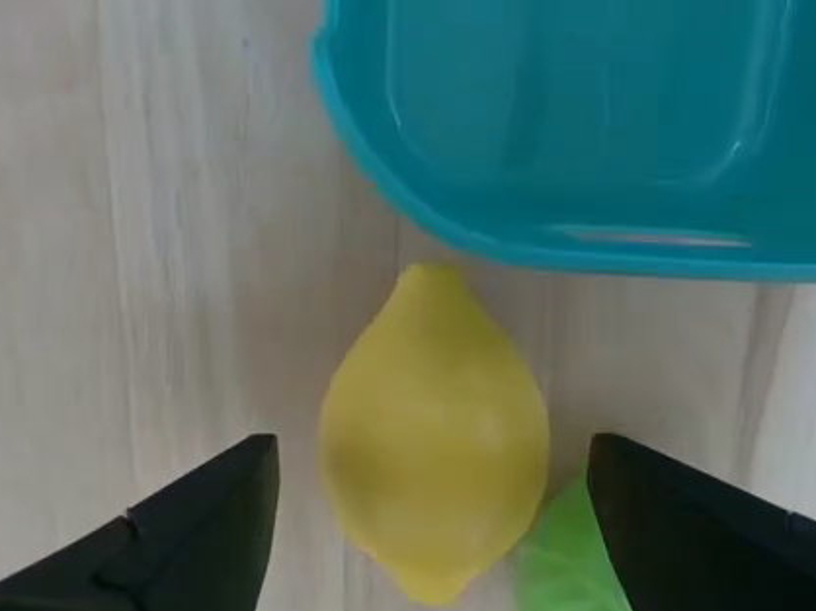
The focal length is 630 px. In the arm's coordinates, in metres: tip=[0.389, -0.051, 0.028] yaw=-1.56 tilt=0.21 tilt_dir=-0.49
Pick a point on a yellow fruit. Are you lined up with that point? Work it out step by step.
Yellow fruit: pixel (436, 428)
Spot straight below the gripper: (433, 455)
Offset right in the picture ≈ 0.000 m
Offset up in the picture ≈ 0.005 m
Picture right, in the arm's axes = (cos(yaw), sin(yaw)) = (cos(-1.56), sin(-1.56)) = (0.011, -1.000)
Picture up, in the arm's axes = (-sin(yaw), cos(yaw)) = (1.000, 0.011)
Move = offset right × picture right + offset up × picture up = 0.000 × (0.011, -1.000) + 0.005 × (1.000, 0.011) = (0.005, 0.000) m
Goal = tip + move = (0.389, -0.051) + (0.005, 0.000) = (0.394, -0.051) m
Length of the move = √(0.005² + 0.000²) = 0.005 m
Lined up (within 0.02 m)? 0.005 < 0.02, so yes
